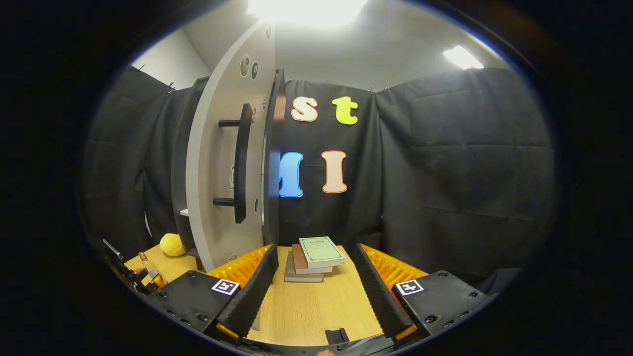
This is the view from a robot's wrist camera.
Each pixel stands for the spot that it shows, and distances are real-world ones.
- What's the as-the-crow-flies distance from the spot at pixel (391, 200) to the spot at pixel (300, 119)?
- about 77 centimetres
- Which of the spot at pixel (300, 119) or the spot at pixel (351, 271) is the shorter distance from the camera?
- the spot at pixel (351, 271)
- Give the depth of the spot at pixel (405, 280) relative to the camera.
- about 7 centimetres
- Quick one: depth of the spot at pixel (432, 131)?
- about 61 centimetres
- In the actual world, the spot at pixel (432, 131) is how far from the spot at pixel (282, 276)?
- about 103 centimetres
